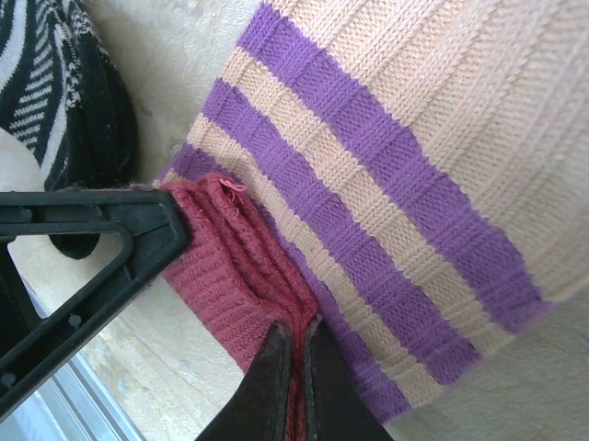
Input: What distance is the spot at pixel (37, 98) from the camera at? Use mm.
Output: That's 168mm.
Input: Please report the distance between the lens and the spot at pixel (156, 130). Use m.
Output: Looks like 0.132m.
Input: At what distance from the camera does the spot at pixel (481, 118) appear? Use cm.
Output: 6.4cm, roughly.
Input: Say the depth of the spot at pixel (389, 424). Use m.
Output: 0.091m from the camera.
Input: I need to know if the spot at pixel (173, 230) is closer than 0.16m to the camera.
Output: yep
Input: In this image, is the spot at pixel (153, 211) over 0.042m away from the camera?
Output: yep
